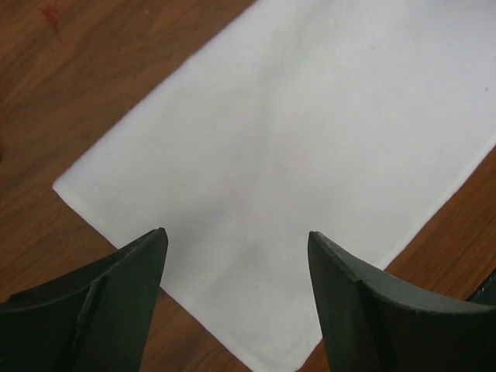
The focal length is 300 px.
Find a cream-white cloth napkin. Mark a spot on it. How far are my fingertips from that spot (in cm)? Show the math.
Where the fingertips would meet: pixel (236, 238), depth ≈ 14.8 cm
Cream-white cloth napkin: pixel (336, 118), depth ≈ 25.5 cm
Forward = object depth - fingertip depth = 25.5 - 14.8 = 10.7 cm
Right of the fingertips ≈ 7.9 cm
Down from the fingertips ≈ -8.4 cm
Total distance = sqrt(forward^2 + right^2 + down^2) = sqrt(10.7^2 + 7.9^2 + (-8.4)^2) = 15.7 cm
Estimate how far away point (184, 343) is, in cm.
23.4
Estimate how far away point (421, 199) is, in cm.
27.8
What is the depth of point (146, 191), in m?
0.22
